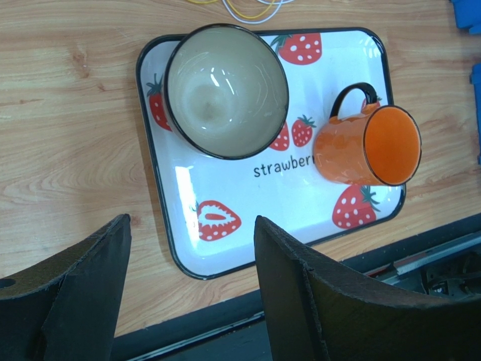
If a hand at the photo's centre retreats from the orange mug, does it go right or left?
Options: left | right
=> left
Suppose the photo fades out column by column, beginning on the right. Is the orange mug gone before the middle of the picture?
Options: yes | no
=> yes
